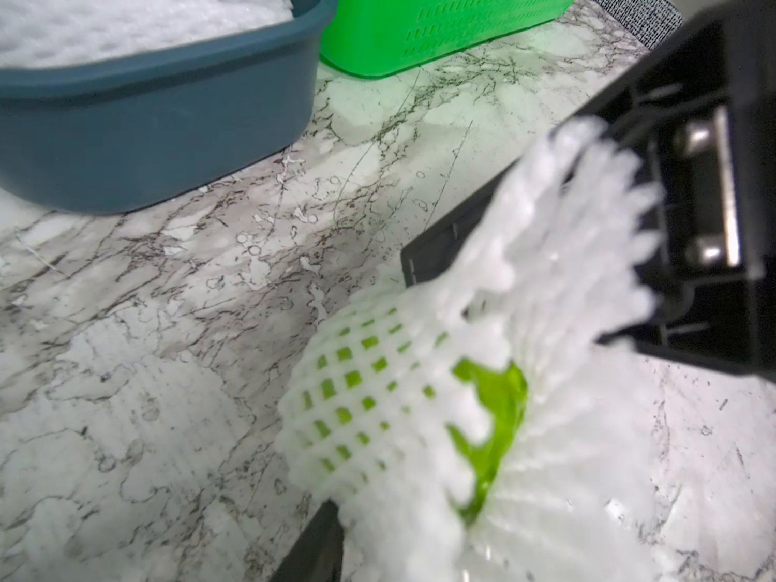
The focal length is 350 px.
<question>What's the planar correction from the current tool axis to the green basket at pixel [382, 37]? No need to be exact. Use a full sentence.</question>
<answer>The sideways and vertical offset from the gripper's axis to the green basket at pixel [382, 37] is 2 cm left and 13 cm up.</answer>
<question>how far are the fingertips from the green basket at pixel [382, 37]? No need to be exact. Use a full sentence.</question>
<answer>The distance separating the green basket at pixel [382, 37] from the fingertips is 23 cm.</answer>
